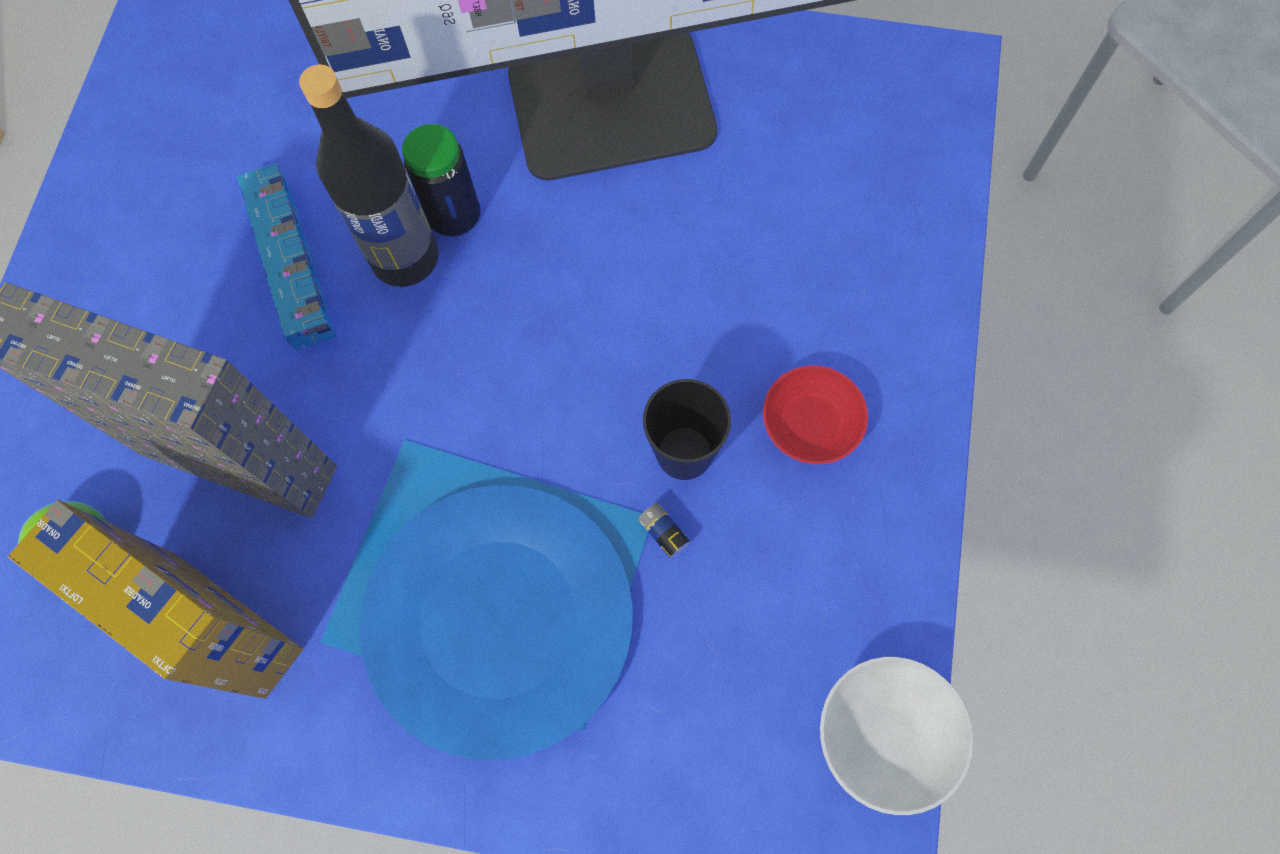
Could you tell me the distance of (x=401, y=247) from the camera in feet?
3.429

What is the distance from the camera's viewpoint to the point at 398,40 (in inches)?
39.93

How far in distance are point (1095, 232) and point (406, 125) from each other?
1485 mm

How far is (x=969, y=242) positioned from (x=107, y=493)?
37.12 inches

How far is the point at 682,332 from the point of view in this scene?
1095 millimetres

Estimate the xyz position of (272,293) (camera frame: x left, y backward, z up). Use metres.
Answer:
(0.384, -1.078, 0.140)

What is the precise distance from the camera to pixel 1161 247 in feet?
6.770

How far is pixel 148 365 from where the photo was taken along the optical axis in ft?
2.572

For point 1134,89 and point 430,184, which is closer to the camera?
point 430,184

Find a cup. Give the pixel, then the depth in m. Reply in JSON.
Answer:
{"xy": [686, 426], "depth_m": 1.053}

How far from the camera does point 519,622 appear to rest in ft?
3.258

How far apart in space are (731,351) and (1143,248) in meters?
1.364

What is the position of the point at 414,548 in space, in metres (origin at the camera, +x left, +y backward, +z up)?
(0.221, -1.011, -0.119)

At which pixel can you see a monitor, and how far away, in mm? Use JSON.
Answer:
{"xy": [555, 93], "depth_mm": 1183}

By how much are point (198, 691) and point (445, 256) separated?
0.507 m

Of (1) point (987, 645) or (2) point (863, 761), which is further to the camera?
(1) point (987, 645)

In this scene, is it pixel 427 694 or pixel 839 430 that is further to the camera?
pixel 839 430

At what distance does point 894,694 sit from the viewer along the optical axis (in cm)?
96.4

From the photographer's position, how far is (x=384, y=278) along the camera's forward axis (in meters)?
1.107
